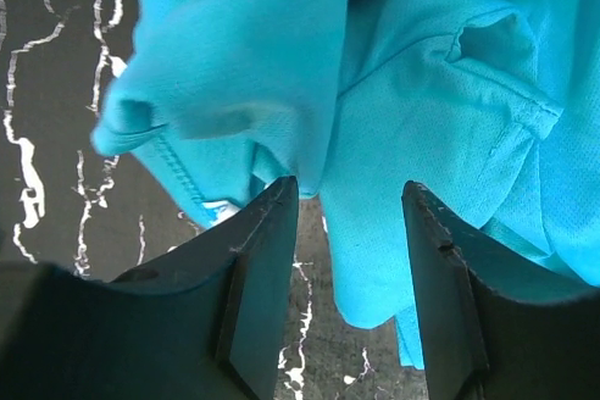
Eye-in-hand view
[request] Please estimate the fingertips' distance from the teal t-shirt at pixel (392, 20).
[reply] Approx. 2.7 inches
